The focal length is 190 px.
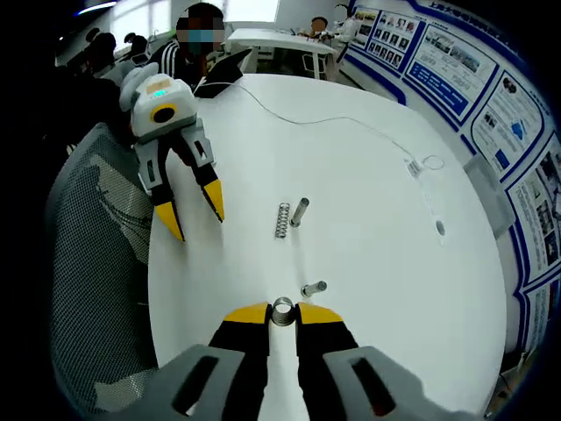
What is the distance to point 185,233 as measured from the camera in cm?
24.0

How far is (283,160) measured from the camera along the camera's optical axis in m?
0.337

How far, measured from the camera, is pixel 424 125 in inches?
26.22

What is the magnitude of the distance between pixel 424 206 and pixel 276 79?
2.100ft

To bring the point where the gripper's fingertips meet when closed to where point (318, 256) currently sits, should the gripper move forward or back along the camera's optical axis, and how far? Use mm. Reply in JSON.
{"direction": "forward", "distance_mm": 133}

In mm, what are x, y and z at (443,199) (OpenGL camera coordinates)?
(470, 49, -395)

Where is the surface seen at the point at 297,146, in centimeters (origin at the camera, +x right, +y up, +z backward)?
(2.8, 14.5, -36.3)

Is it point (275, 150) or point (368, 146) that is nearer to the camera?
point (275, 150)

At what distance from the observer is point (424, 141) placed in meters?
0.551

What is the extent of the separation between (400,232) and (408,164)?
9.84 inches

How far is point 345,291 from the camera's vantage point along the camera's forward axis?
0.239 m

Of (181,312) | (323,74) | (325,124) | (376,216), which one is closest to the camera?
(181,312)

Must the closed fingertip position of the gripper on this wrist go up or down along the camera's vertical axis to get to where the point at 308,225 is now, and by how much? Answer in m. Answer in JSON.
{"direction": "up", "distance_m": 0.047}

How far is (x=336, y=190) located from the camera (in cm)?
32.3

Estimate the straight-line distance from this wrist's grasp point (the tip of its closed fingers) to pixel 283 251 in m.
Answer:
0.129

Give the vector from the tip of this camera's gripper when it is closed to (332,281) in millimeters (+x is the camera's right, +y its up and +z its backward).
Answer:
(65, -30, -119)

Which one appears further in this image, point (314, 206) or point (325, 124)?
point (325, 124)

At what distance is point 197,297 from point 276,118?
1.332 feet

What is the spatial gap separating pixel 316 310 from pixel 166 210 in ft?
0.590

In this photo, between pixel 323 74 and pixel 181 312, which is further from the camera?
pixel 323 74

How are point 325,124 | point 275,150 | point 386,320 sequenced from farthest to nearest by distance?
point 325,124
point 275,150
point 386,320

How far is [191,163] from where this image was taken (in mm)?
205

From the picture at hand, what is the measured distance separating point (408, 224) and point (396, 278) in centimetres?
12.5

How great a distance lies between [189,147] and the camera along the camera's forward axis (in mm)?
192

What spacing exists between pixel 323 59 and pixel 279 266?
8.232ft

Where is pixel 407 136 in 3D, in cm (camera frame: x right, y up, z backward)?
(44.8, 29.1, -51.8)

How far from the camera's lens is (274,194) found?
0.973 feet
